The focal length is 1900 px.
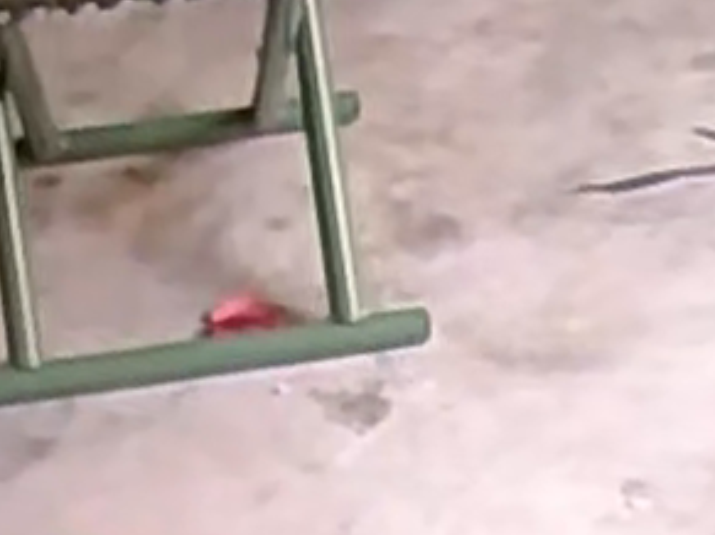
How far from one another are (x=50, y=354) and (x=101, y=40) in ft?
1.451

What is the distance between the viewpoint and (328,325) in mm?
1228

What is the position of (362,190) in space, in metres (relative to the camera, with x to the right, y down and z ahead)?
(0.004, -0.056, 1.374)

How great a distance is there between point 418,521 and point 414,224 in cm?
29.1

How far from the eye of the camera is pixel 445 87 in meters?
1.492

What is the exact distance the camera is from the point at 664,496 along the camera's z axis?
1.119m

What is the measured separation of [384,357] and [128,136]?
1.075 feet

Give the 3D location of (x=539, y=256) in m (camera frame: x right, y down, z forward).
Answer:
(0.125, -0.008, 1.313)

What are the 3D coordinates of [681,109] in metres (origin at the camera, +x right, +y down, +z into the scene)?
(0.242, -0.118, 1.419)

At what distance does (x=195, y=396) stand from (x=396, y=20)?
19.02 inches

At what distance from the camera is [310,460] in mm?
1163

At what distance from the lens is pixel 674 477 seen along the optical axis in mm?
1131

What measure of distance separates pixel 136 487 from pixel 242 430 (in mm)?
76

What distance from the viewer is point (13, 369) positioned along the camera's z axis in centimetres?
119.9

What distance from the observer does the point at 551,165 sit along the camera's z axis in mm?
1389

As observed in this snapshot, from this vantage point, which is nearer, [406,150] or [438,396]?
[438,396]

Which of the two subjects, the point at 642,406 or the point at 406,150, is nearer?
the point at 642,406

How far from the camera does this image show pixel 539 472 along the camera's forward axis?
1.137 metres

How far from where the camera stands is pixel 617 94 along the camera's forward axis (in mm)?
1444

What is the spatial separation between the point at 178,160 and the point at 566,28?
0.348 meters
